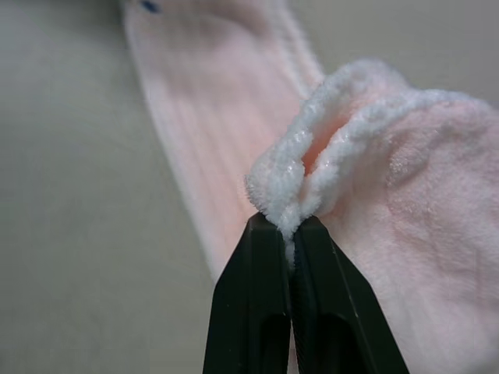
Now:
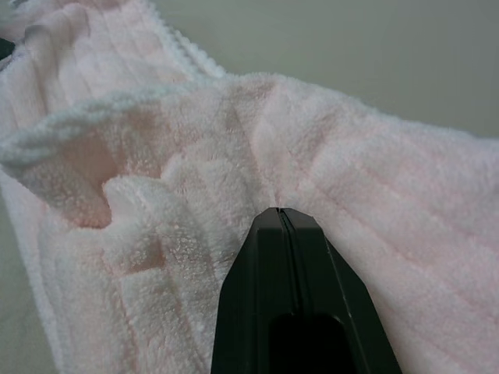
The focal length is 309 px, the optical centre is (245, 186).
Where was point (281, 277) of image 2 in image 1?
on the gripper
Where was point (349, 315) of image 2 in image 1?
on the gripper
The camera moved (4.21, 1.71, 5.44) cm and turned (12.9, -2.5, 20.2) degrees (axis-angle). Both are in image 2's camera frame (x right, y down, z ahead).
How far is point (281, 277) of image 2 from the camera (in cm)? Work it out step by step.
Same point in image 1: it moves with the camera, so can't triangulate
Estimated depth ≈ 6.4 cm
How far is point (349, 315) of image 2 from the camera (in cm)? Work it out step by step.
Same point in image 1: it moves with the camera, so can't triangulate
Estimated depth ≈ 6.0 cm
